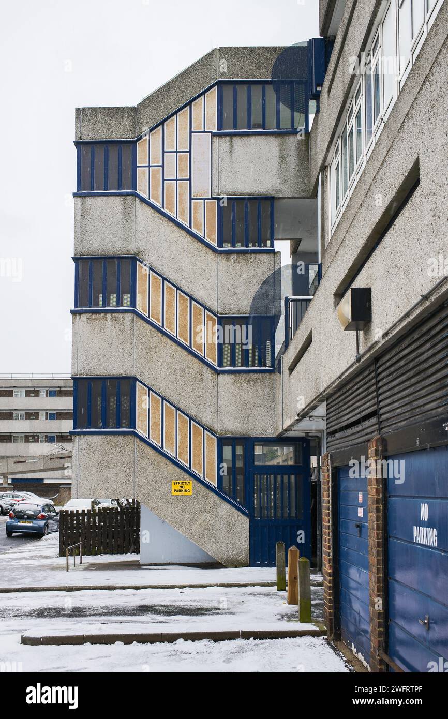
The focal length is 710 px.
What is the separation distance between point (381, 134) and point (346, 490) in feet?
14.6

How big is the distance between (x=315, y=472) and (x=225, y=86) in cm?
981

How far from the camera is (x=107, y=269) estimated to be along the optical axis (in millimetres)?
17766

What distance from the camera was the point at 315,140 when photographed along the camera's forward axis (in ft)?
46.6

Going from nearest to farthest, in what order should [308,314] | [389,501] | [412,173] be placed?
1. [412,173]
2. [389,501]
3. [308,314]

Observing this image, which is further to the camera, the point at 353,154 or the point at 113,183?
the point at 113,183

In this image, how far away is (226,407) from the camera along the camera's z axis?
17.2 m

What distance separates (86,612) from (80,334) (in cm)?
775

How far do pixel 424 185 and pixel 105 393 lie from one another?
1339 cm

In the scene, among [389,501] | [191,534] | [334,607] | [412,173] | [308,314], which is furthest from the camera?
[191,534]

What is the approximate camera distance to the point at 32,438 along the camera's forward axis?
6794cm

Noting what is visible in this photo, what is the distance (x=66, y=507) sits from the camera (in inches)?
1538

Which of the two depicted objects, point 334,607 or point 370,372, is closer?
point 370,372

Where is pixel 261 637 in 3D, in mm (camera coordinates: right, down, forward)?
(509, 3771, 9586)

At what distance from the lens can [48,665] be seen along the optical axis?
827 cm

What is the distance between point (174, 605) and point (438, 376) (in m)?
8.48

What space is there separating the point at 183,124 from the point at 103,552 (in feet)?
37.6

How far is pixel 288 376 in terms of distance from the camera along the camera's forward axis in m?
14.2

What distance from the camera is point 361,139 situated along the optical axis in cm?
885

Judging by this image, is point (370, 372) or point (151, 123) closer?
point (370, 372)

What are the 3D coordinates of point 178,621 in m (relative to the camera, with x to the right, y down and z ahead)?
(-0.69, 3.97, 10.71)

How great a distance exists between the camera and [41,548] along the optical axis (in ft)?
74.4

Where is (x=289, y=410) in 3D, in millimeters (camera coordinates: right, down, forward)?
(1322, 1039, 14273)
